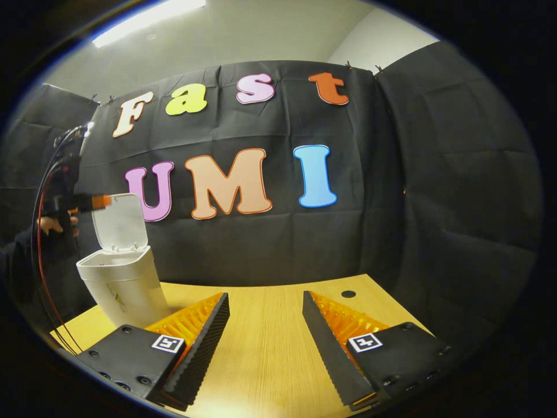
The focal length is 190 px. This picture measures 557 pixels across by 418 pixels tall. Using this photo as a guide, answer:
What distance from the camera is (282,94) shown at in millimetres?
791

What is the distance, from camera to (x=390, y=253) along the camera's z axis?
78.2 cm

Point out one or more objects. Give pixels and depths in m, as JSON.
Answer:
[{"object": "white bin", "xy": [122, 285], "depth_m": 0.280}, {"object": "wood-grain desktop", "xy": [268, 342], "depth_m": 0.362}]

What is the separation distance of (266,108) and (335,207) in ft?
1.941

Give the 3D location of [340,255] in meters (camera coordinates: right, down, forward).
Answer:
(0.268, 0.216, 0.766)

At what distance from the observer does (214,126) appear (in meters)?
0.768

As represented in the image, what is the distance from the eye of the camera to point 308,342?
0.355 meters

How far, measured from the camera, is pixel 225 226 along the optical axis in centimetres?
75.3

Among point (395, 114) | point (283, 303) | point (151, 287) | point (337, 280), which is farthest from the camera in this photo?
point (395, 114)

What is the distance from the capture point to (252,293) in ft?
2.135

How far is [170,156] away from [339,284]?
3.159 feet

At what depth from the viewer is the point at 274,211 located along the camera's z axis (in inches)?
29.88

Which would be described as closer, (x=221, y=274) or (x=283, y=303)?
(x=283, y=303)

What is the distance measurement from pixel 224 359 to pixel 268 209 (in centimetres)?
61.1

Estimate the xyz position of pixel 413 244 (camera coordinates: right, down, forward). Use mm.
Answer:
(664, 170, 745)

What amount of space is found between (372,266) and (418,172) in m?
0.562

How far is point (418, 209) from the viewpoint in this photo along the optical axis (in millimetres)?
741

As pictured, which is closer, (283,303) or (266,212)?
(283,303)
